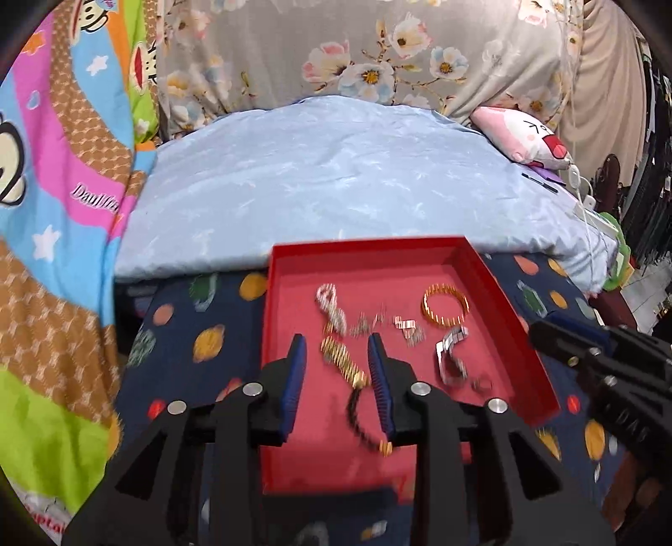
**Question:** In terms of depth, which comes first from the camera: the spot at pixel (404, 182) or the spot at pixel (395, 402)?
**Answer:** the spot at pixel (395, 402)

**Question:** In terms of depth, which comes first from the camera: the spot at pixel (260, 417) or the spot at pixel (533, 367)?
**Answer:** the spot at pixel (260, 417)

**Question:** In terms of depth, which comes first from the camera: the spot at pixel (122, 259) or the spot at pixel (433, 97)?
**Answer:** the spot at pixel (122, 259)

